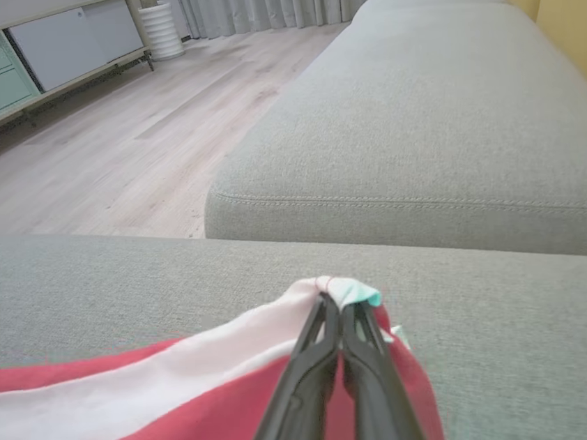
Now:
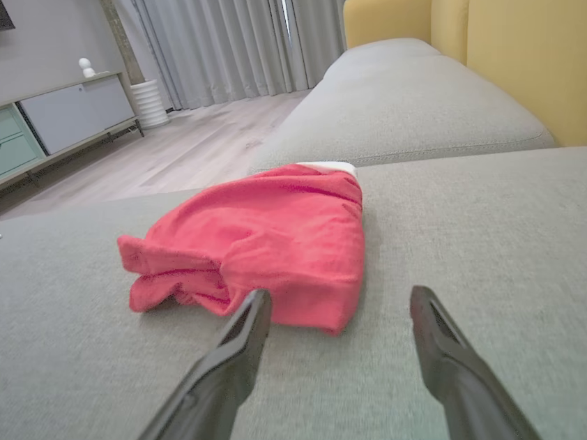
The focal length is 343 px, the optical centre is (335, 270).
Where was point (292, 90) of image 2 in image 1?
[323, 23]
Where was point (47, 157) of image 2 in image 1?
[41, 94]
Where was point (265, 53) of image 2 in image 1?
out of view
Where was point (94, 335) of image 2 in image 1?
out of view
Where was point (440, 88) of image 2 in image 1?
[502, 74]
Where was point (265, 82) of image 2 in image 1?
[293, 11]
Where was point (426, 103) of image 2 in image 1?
[477, 105]
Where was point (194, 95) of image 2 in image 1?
[213, 22]
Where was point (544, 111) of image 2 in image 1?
out of view
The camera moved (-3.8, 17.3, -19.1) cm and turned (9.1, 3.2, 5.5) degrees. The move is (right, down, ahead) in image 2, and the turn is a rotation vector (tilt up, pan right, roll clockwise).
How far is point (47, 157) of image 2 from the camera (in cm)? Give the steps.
Same point in image 1: (41, 94)
Lens distortion: too large to triangulate
Estimated depth ≈ 202.5 cm
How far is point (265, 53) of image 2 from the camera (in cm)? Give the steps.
Same point in image 1: out of view, so can't triangulate
Estimated depth ≈ 334.2 cm
